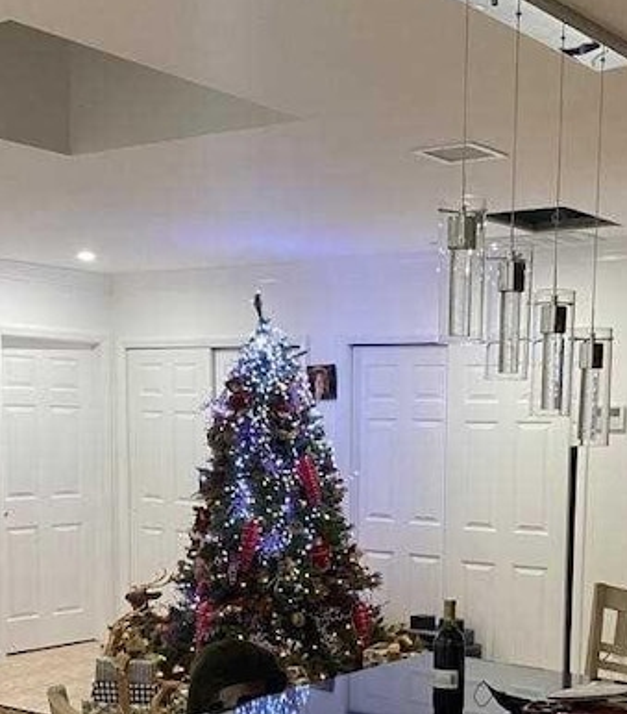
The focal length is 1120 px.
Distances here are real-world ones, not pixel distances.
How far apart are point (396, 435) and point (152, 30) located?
4460 mm

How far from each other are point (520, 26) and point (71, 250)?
15.8 feet

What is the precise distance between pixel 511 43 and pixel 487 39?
0.07 m

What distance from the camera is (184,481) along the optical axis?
312 inches

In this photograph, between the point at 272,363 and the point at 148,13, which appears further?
the point at 272,363

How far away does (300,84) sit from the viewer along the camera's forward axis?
3.33 m

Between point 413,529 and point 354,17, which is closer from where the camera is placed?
point 354,17

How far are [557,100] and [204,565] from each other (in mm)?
3044

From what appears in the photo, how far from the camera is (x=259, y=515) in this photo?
5.52 meters

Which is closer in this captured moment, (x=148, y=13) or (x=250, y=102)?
(x=148, y=13)

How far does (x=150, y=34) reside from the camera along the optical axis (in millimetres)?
2908

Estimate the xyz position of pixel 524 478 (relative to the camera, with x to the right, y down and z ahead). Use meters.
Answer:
(1.23, 0.71, 6.44)

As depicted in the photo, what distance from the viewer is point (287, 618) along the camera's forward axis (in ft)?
17.7

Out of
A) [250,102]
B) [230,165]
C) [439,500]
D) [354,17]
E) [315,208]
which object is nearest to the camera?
[354,17]

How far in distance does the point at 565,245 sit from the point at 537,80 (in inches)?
124

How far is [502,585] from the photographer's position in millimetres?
6495

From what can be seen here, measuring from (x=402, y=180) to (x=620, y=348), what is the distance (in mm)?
2053

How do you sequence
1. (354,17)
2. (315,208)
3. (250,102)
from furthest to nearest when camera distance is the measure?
(315,208) > (250,102) > (354,17)

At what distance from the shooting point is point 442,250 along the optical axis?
109 inches

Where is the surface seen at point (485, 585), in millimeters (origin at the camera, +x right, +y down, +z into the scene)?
(1028, 1367, 6572)

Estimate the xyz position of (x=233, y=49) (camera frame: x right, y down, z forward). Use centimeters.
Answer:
(-20, -80, 302)

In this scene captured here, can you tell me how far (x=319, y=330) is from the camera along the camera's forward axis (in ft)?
24.2

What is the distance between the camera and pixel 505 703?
2.78 m
